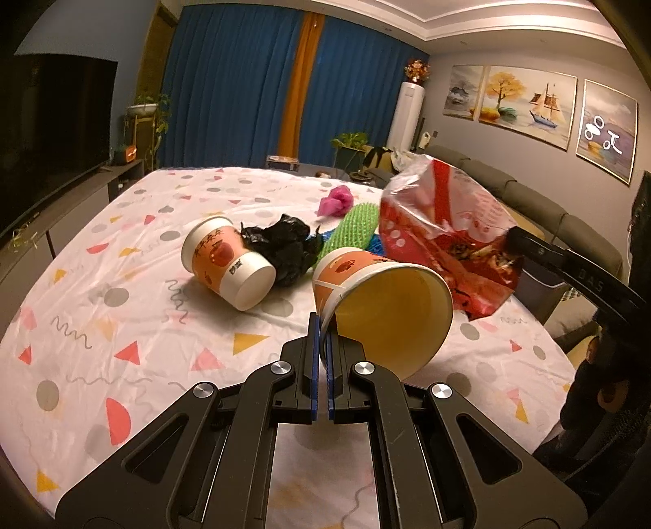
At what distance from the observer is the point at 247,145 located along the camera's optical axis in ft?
9.490

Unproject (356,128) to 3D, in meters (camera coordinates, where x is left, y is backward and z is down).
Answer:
(-0.470, -3.119, -1.831)

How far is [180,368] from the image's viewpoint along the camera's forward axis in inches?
6.21

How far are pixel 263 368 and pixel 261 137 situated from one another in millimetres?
3335

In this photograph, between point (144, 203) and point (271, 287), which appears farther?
point (144, 203)

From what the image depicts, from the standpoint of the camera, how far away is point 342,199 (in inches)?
18.59

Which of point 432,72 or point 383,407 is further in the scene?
point 432,72

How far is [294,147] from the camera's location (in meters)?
3.047

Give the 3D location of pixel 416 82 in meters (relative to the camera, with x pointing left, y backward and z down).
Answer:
(-1.333, -2.671, -2.495)

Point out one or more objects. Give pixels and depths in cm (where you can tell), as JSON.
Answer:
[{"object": "pink crumpled bag", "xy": [336, 202], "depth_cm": 46.0}, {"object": "orange-and-white paper cup", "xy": [383, 301], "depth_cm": 15.8}, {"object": "green foam net sleeve", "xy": [350, 228]}]

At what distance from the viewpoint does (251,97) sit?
2.561 meters

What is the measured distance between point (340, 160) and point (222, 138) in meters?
2.133

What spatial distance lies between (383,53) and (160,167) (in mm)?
3479

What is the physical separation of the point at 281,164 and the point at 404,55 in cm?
284.8

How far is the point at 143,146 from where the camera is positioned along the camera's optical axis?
1622 mm

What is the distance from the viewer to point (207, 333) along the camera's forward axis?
0.195 metres

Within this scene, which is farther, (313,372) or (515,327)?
(515,327)

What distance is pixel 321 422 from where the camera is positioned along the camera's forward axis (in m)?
0.151
